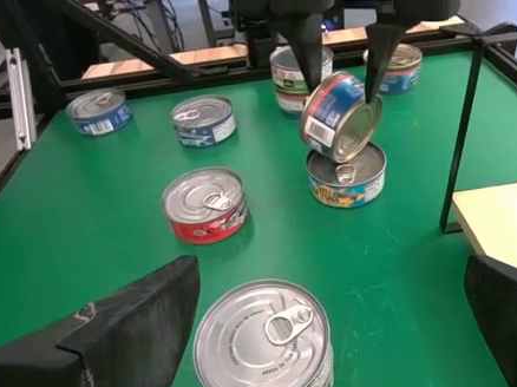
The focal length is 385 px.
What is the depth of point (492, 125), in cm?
48.8
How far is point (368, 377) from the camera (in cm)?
27.6
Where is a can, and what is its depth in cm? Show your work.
Pixel: (264, 347)
Endpoints: (194, 352), (333, 352)
Apparent size = 333 - 194 = 139 px
Physical size: about 8.6 cm
Distance = focal length * physical size / apparent size = 385 * 8.6 / 139 = 23.8 cm
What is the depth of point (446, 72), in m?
0.609
